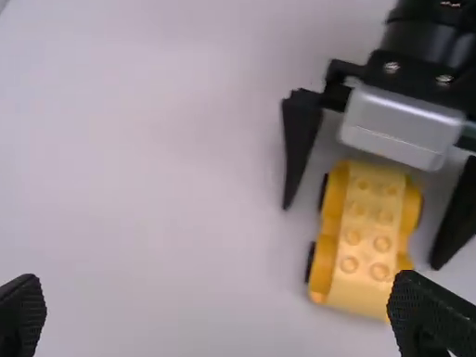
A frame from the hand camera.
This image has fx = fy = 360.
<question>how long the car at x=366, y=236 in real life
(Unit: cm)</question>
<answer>9.1 cm</answer>
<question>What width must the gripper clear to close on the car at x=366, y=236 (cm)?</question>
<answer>5.3 cm</answer>
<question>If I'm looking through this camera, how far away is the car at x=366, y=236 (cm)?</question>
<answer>20.7 cm</answer>
